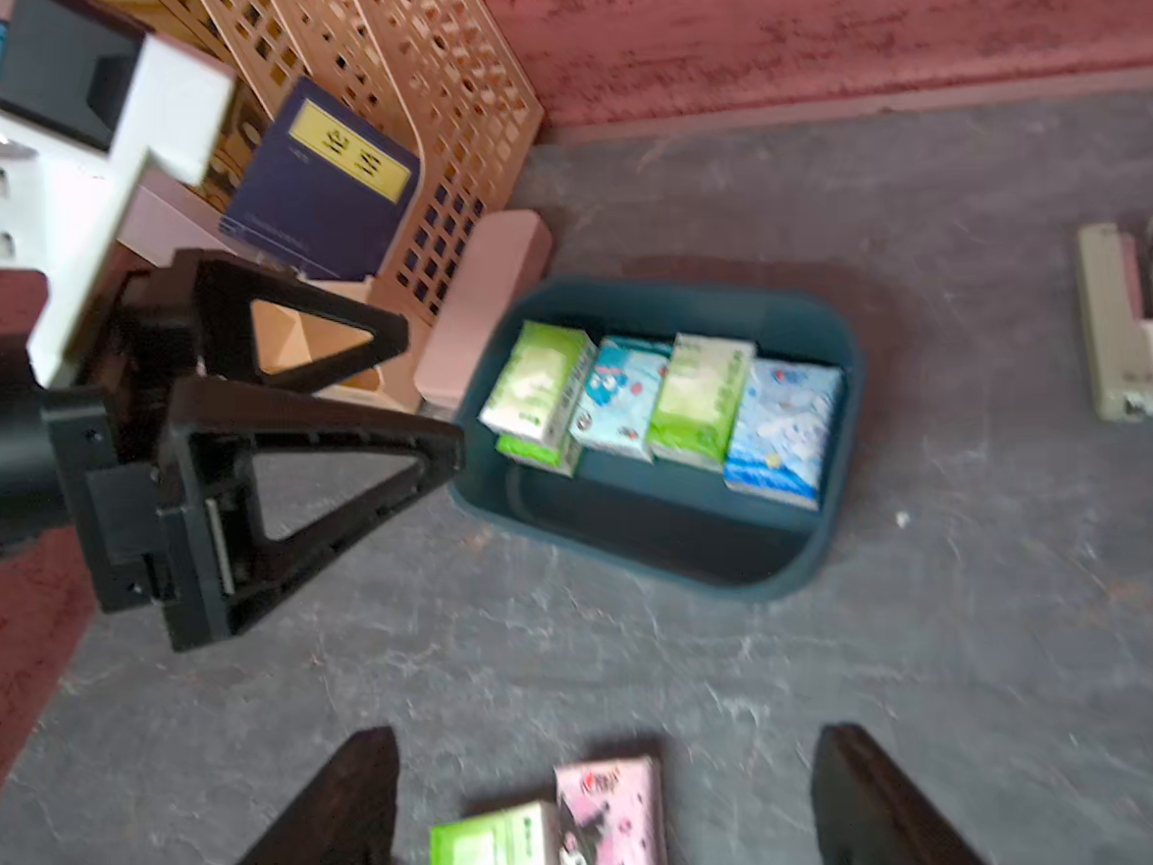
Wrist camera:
Based on the photo, the length of the pale green packet at pixel (702, 393) is estimated at 7.7 cm.
The span of the pale green packet at pixel (702, 393) from edge to edge is 5.0 cm.
